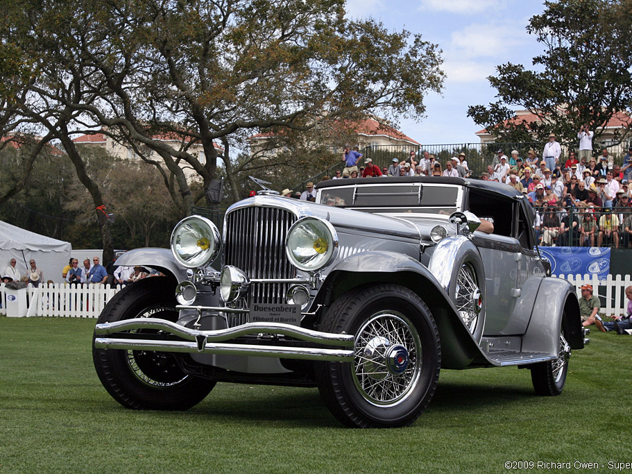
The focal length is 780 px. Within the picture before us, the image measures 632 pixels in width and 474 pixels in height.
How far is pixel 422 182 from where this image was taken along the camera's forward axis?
7.27 metres

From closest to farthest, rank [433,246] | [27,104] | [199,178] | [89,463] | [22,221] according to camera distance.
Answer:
[89,463]
[433,246]
[27,104]
[22,221]
[199,178]

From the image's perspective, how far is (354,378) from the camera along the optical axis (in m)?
5.00

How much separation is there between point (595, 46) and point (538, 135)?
19.1 feet

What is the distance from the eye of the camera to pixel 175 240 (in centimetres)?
597

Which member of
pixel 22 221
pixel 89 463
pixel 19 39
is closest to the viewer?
pixel 89 463

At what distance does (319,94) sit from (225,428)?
76.1 ft

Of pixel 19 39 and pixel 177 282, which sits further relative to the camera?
pixel 19 39

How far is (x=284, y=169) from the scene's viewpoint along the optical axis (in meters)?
31.9

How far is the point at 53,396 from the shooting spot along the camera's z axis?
6466mm

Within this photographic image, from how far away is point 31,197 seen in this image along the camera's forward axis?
190 ft

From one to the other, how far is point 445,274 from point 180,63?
2415 centimetres

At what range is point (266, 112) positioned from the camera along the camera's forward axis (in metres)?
27.0

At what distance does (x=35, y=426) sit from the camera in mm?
4890

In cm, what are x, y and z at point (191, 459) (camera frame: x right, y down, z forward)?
(-64, 114, 399)

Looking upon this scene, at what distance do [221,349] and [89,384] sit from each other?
9.53 ft

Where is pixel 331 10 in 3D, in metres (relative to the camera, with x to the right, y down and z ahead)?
(0.54, -7.72, 26.58)

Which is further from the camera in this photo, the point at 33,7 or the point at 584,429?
the point at 33,7

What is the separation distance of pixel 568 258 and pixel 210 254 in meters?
13.5

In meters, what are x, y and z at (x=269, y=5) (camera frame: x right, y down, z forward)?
(-1.52, -7.58, 25.48)

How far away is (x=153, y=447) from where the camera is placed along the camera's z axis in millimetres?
4277

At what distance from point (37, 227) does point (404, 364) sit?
5836cm

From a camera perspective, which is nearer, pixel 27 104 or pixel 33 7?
pixel 33 7
